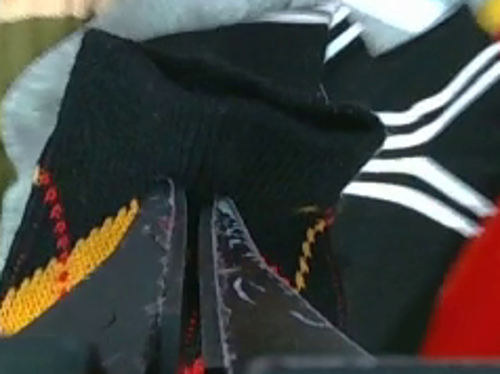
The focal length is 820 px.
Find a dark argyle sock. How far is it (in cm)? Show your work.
Pixel: (219, 110)
Opposite edges: (34, 184), (378, 127)
Apparent span = √((378 − 34)² + (184 − 127)²) = 349 px
Physical span ≈ 6.3 cm
Depth = focal length × physical span / apparent span = 820 × 6.3 / 349 = 14.8 cm
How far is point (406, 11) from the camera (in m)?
0.294
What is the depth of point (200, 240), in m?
0.118
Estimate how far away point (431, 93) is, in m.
0.299
